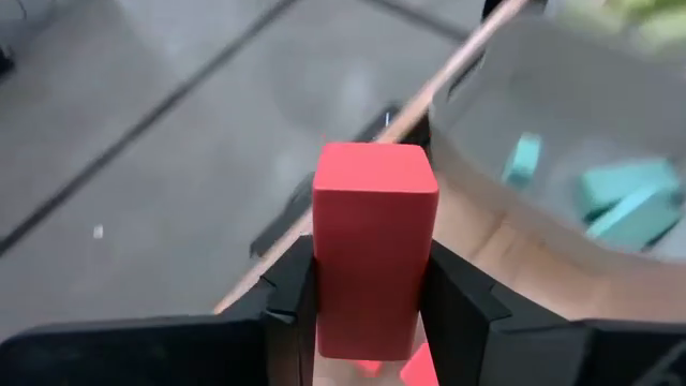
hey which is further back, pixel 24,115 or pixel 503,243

Pixel 24,115

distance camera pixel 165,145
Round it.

~5 ft

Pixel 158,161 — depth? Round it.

~5 ft

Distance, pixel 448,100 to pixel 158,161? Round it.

~5 ft

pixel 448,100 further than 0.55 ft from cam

Yep

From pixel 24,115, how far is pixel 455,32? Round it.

~7 ft

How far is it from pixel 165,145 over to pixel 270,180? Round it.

~2 ft

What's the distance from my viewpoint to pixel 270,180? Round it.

~4 ft

